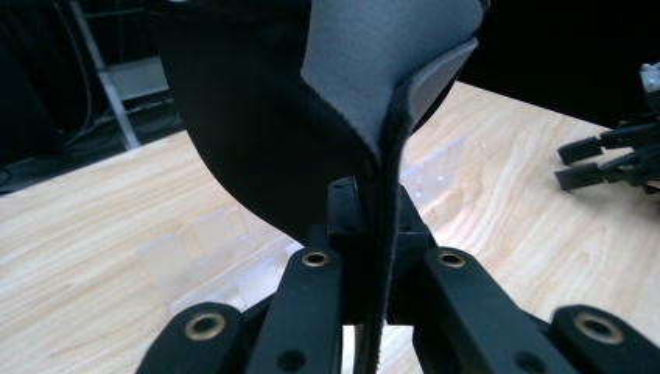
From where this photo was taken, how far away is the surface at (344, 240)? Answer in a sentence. The camera is 0.080m from the surface at (344, 240).
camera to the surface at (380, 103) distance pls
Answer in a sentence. It's 0.069m away.
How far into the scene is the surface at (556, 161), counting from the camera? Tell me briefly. Looks like 0.497m.
